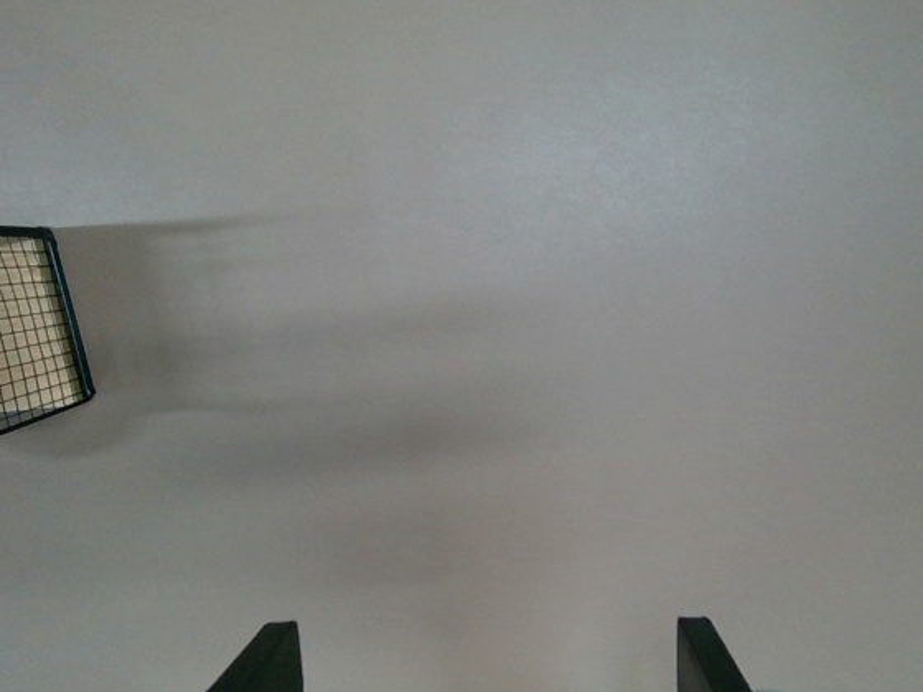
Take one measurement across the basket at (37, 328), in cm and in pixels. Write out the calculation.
Real span ≈ 16.9 cm
Edges: (47, 229), (47, 416)
Apparent span = 416 - 229 = 187 px
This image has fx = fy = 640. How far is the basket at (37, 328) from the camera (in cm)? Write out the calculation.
Distance from the camera = focal length · real span / apparent span = 640 · 16.9 / 187 = 57.8 cm
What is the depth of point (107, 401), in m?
0.603
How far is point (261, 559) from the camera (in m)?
0.649
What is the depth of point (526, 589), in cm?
66.3
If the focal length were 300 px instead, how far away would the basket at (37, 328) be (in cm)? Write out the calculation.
Distance from the camera = focal length · real span / apparent span = 300 · 16.9 / 187 = 27.1 cm
